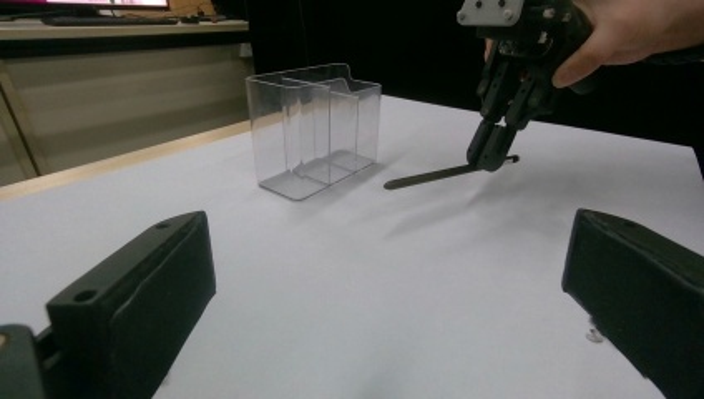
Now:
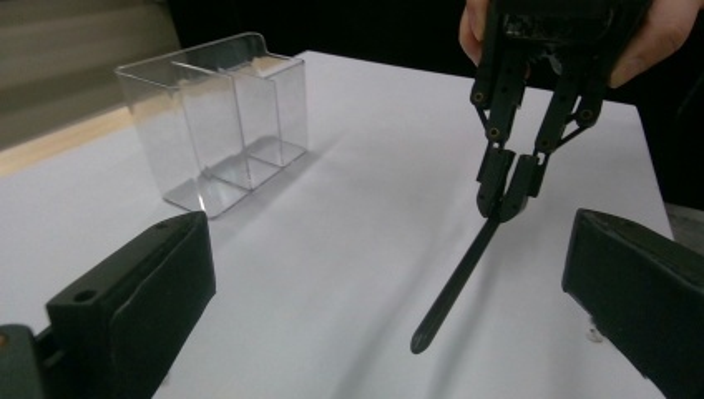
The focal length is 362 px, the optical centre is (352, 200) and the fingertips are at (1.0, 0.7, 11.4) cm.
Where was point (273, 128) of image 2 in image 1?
[351, 139]
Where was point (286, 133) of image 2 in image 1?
[360, 148]
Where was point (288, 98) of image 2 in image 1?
[366, 115]
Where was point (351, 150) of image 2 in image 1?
[412, 164]
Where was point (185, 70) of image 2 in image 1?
[291, 84]
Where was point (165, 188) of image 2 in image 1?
[262, 177]
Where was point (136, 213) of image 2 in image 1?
[236, 194]
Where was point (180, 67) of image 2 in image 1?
[288, 81]
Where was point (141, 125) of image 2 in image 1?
[255, 129]
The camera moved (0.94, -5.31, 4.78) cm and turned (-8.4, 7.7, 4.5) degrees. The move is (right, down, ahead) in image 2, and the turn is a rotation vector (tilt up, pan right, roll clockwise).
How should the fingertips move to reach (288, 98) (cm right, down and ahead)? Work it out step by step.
Match in image 1: (366, 115)
Lens distortion: small
Corrected for the turn = (366, 115) rotated by (8.4, -7.7, -4.5) degrees = (307, 57)
Shift in y = 57 − 98 = -41 px
Pixels from centre = 57 − 200 = -143 px
Depth = (focal length × move down − pixels from centre × move ahead) / shift = (362 × (-5.31) − (-143) × 4.78) / (-41) = (-1922.22 − (-683.54)) / (-41) = -1238.68 / (-41) = 30.2 cm
Right of the camera = (x − centre x) × depth / focal length = (288 − 352) × 30.2 / 362 = -5.3 cm
Down from the camera = (y − centre y) × depth / focal length = (98 − 200) × 30.2 / 362 = -8.5 cm
From the fingertips = (right, down, depth) − fingertips = (-5.3, -8.5, 30.2) − (1.0, 0.7, 11.4) = (-6.3, -9.2, 18.8) cm
If I closed now, would that point be between the fingertips? no
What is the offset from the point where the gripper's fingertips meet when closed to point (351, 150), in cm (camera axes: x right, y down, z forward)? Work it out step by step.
Match in image 1: (412, 164)
Lens distortion: small
Corrected for the turn = (412, 164) rotated by (8.4, -7.7, -4.5) degrees = (359, 107)
Shift in y = 107 − 150 = -43 px
Pixels from centre = 107 − 200 = -93 px
Depth = (focal length × move down − pixels from centre × move ahead) / shift = (362 × (-5.31) − (-93) × 4.78) / (-43) = (-1922.22 − (-444.54)) / (-43) = -1477.68 / (-43) = 34.4 cm
Right of the camera = (x − centre x) × depth / focal length = (351 − 352) × 34.4 / 362 = -0.1 cm
Down from the camera = (y − centre y) × depth / focal length = (150 − 200) × 34.4 / 362 = -4.8 cm
From the fingertips = (right, down, depth) − fingertips = (-0.1, -4.8, 34.4) − (1.0, 0.7, 11.4) = (-1.1, -5.5, 23.0) cm
If I closed now, would that point be between the fingertips? no
